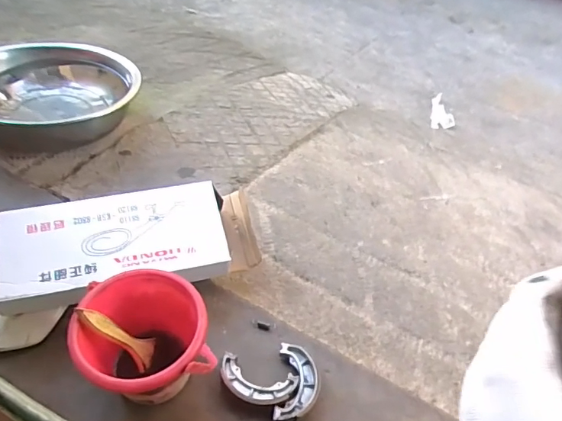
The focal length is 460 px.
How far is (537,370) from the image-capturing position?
208 mm

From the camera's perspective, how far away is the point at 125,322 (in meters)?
0.608

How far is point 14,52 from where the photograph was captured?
1047 millimetres

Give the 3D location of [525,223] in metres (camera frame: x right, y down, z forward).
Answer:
(0.548, 0.029, 1.036)

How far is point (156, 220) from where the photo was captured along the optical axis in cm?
68.9

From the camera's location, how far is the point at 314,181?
3.266 feet

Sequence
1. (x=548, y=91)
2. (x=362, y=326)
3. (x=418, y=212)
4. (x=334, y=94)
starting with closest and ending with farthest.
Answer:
(x=362, y=326) < (x=418, y=212) < (x=334, y=94) < (x=548, y=91)

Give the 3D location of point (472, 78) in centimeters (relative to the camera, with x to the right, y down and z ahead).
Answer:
(71.7, -49.4, 176.5)

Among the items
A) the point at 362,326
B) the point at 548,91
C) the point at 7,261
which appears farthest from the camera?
the point at 548,91

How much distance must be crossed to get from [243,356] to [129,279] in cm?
20.1

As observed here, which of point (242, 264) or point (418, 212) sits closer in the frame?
point (242, 264)

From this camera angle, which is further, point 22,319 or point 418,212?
point 418,212

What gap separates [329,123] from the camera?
1.251 m

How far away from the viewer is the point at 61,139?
35.72 inches

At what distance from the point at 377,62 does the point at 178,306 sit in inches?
55.67

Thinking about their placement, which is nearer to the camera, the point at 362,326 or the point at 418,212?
the point at 362,326

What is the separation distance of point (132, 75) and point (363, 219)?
599 millimetres

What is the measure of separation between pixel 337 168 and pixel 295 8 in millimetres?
1202

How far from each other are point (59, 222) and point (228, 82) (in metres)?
0.809

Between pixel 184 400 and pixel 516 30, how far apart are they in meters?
2.222

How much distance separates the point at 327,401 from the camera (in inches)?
24.04

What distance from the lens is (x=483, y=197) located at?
1.093 m

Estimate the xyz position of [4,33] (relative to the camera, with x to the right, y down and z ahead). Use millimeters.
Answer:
(-876, -561, 1488)
